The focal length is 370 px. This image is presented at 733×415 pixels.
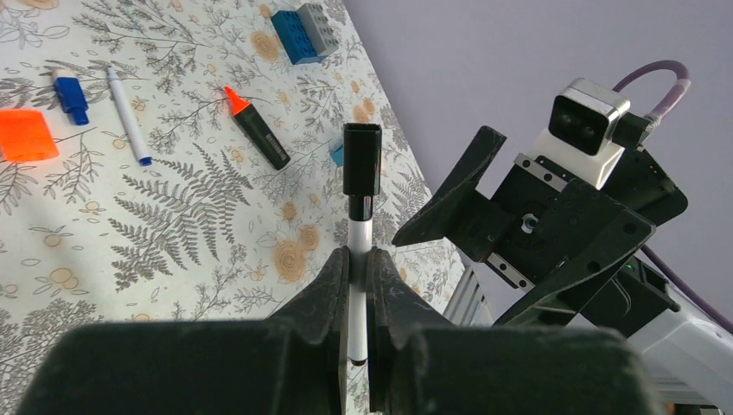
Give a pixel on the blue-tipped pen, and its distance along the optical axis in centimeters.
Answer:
[125, 108], 29.8 centimeters

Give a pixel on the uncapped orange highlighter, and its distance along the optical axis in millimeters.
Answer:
(260,133), 394 millimeters

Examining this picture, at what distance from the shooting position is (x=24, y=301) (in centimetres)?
22.7

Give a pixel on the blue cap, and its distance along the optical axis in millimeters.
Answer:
(68,94), 265 millimeters

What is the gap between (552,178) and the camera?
0.926 feet

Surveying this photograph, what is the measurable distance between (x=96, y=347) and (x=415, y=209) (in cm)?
62.0

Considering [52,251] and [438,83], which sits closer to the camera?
[52,251]

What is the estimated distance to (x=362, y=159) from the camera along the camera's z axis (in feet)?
0.410

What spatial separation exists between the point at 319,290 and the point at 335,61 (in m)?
0.536

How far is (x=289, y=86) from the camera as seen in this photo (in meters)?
0.472

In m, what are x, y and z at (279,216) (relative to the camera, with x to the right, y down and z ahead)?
(-0.096, 0.006, 0.404)

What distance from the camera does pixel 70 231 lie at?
25.4 cm

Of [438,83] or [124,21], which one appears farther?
[438,83]

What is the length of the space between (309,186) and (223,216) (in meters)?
0.128

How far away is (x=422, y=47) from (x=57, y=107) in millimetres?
526

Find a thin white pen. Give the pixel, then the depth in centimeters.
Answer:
(358, 226), 13.5 centimeters

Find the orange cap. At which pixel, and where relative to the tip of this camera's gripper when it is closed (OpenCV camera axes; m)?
[26, 133], offset (-0.221, -0.070, 0.091)

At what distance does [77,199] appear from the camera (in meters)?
0.262

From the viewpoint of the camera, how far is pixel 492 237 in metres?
0.304

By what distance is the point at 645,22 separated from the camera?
1.610ft

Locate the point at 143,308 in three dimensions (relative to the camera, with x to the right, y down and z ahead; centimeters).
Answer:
(-16.9, 7.3, 27.7)

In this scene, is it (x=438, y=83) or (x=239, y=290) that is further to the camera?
(x=438, y=83)
